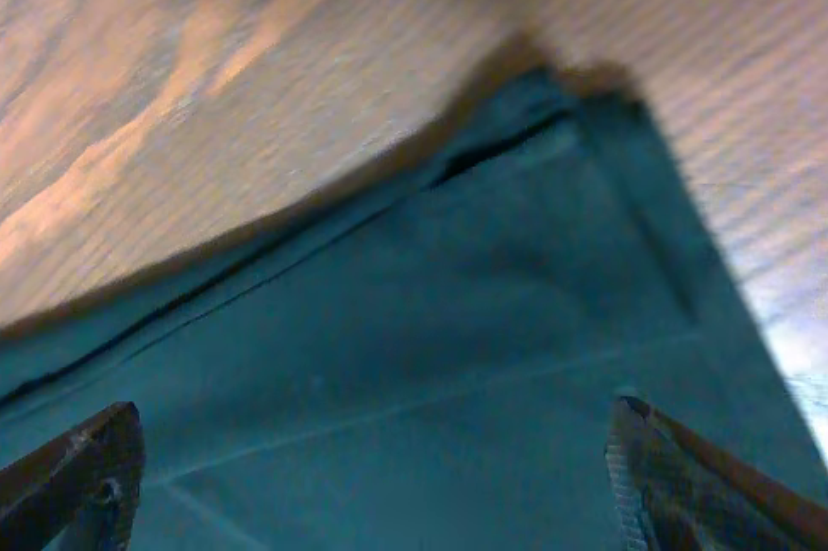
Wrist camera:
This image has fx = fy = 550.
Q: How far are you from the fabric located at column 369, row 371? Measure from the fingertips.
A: Approximately 109 millimeters.
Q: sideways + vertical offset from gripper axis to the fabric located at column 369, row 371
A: Left 1 millimeter, down 57 millimeters.
